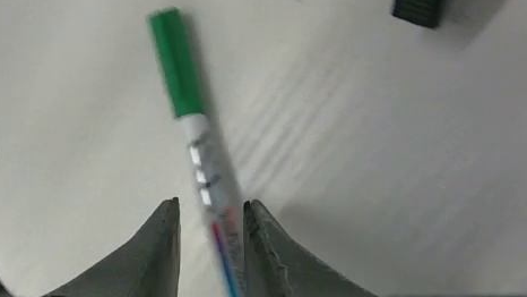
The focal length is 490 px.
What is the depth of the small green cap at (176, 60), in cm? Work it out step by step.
Actual size ≈ 3.9 cm
Endpoints: (163, 10), (190, 113)
Size in pixels = √((190 − 163)² + (113 − 10)²) = 106 px
Distance from the camera = focal length × actual size / size in pixels = 490 × 3.9 / 106 = 18.0 cm
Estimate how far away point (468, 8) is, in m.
0.142
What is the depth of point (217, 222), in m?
0.167
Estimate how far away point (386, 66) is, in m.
0.151
